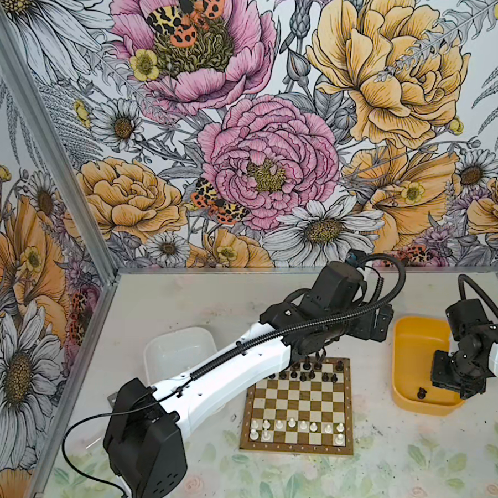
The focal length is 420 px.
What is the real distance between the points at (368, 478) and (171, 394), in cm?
54.1
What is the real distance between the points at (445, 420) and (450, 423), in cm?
1.1
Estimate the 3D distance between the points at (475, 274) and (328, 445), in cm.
70.8
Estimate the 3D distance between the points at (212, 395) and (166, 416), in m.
0.06
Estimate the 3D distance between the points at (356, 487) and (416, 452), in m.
0.15
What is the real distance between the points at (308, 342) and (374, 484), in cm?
43.6
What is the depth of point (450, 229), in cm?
118.6
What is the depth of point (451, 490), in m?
0.85
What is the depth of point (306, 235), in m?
1.20
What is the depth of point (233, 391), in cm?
52.8
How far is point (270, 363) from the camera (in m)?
0.54
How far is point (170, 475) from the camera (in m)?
0.49
